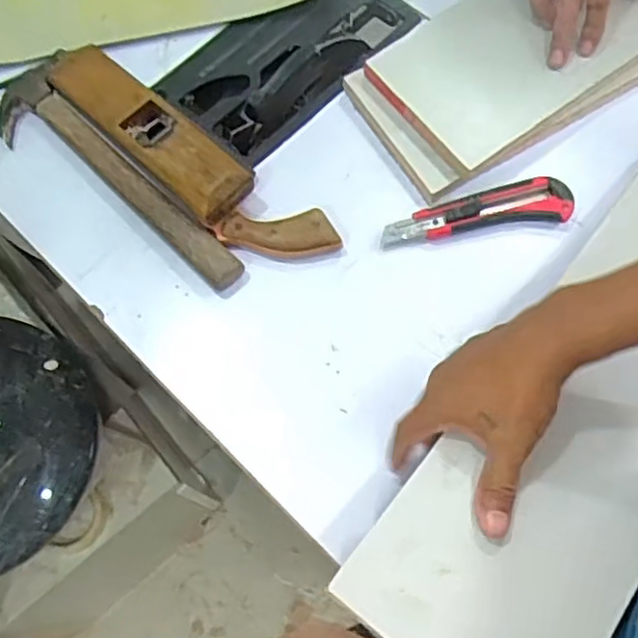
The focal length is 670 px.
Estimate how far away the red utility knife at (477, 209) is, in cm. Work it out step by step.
Opposite edges: (386, 226), (574, 198)
True size across the line of sight: about 17.0 cm
Size in the image = sqrt((574 - 386)^2 + (226 - 198)^2) = 190 px
Depth = focal length * true size / size in the image = 670 * 17.0 / 190 = 59.9 cm
